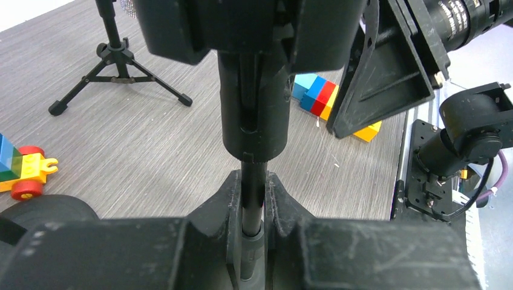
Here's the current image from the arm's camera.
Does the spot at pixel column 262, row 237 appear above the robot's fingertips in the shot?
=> No.
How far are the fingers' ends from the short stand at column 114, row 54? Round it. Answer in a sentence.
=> From the fingertips, the distance to the short stand at column 114, row 54 comes to 33 cm.
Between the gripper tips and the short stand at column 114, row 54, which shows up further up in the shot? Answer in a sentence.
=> The short stand at column 114, row 54 is further up in the shot.
